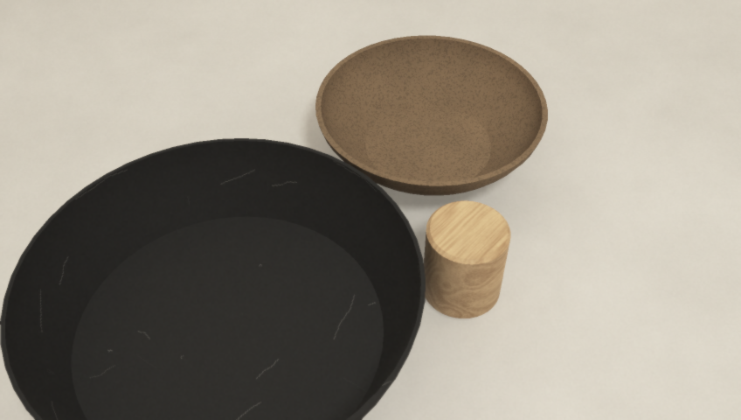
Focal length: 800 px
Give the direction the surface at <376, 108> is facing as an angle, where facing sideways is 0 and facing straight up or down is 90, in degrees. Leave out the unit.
51

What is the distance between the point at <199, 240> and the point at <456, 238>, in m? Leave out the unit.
0.109

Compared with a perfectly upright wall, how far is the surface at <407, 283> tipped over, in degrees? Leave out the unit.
21

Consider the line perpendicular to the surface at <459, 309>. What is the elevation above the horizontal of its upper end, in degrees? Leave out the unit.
0

